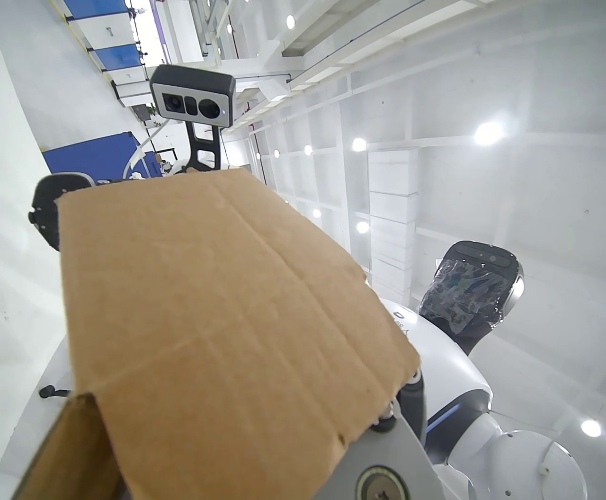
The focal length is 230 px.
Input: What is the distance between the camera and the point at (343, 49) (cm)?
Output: 455.8
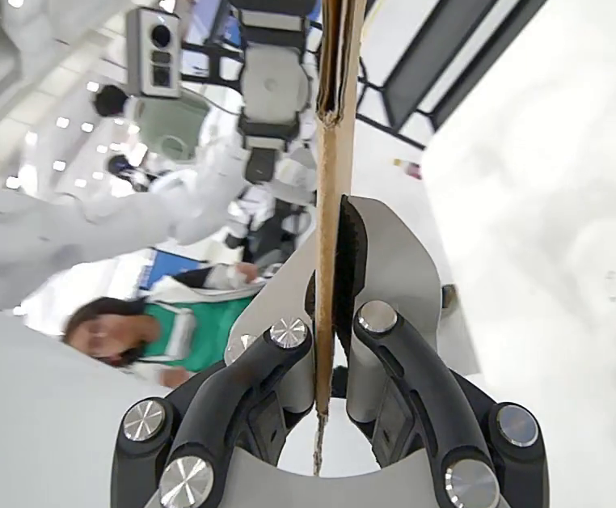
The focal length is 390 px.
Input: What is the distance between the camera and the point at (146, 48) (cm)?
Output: 29.6
